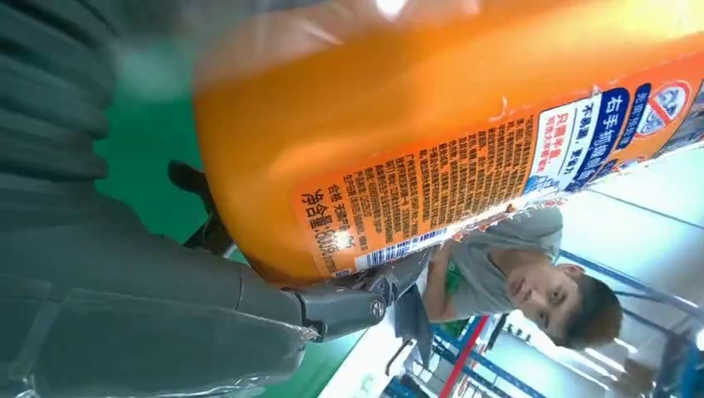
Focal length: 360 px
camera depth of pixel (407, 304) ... 92.1 centimetres
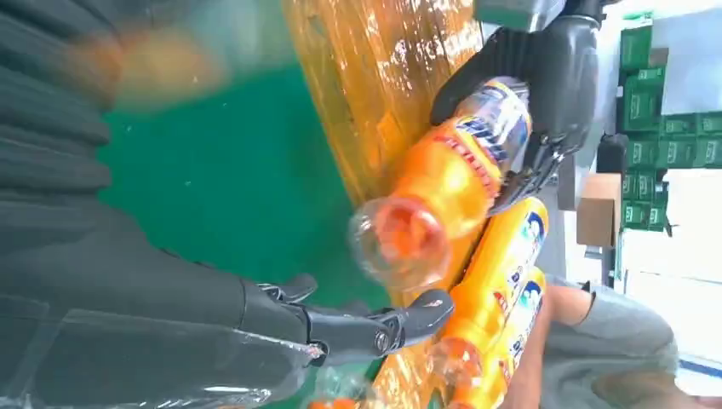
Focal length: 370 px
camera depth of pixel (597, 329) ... 71.8 centimetres
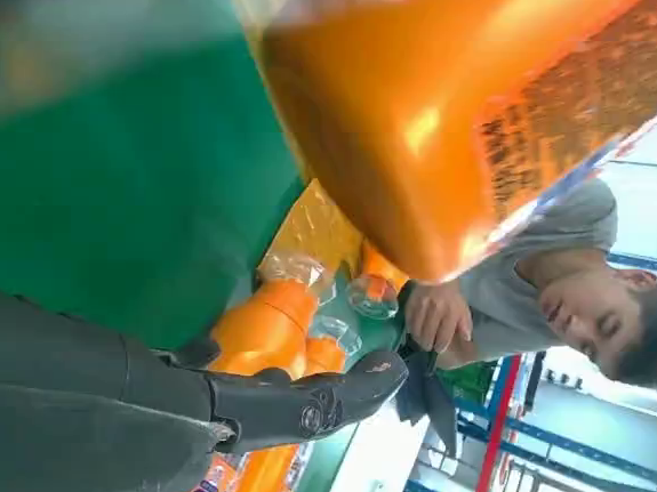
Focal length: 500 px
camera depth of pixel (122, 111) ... 26.8 centimetres
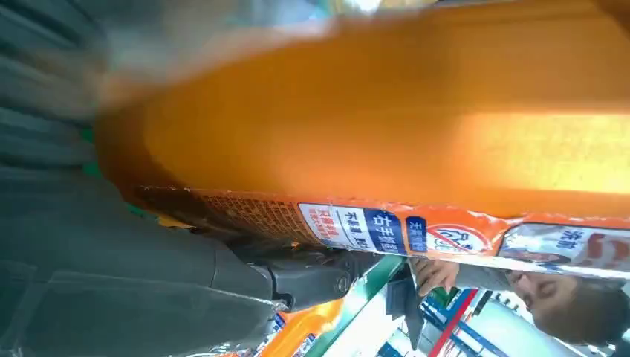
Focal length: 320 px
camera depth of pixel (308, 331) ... 39.1 centimetres
